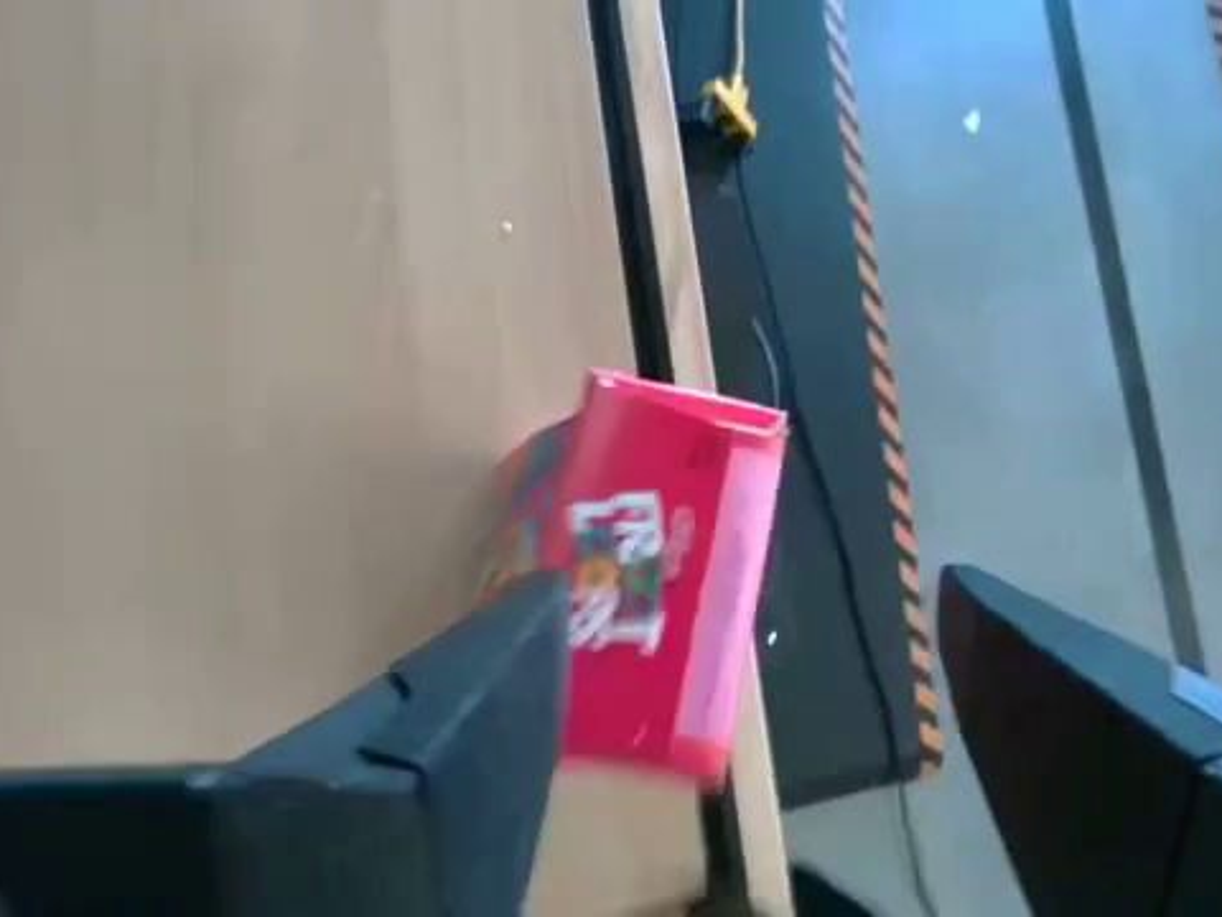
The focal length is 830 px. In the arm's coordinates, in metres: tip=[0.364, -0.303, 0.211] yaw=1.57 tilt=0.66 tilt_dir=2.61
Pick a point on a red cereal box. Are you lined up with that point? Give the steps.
Red cereal box: pixel (637, 485)
Going straight down, the gripper lands at: (657, 608)
Offset right in the picture ≈ -0.004 m
Offset up in the picture ≈ 0.023 m
Picture right, in the arm's axes = (cos(yaw), sin(yaw)) = (cos(1.57), sin(1.57)) = (0.001, 1.000)
Picture up, in the arm's axes = (-sin(yaw), cos(yaw)) = (-1.000, 0.001)
Move = offset right * picture right + offset up * picture up = -0.004 * (0.001, 1.000) + 0.023 * (-1.000, 0.001) = (-0.023, -0.004) m
New position = tip + move = (0.364, -0.303) + (-0.023, -0.004) = (0.341, -0.307) m
Length of the move = sqrt((-0.023)^2 + (-0.004)^2) = 0.023 m
Lined up (within 0.02 m)? 0.023 >= 0.02, so no
